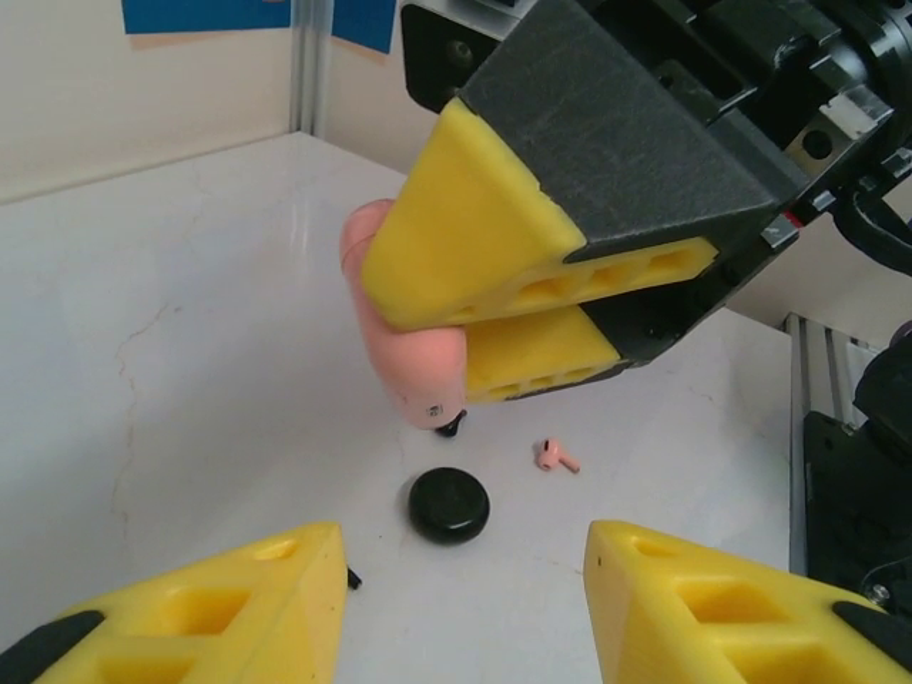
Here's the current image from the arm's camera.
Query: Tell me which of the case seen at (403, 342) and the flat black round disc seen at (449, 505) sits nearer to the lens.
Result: The case.
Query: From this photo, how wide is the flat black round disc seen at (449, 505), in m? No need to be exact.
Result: 0.05 metres.
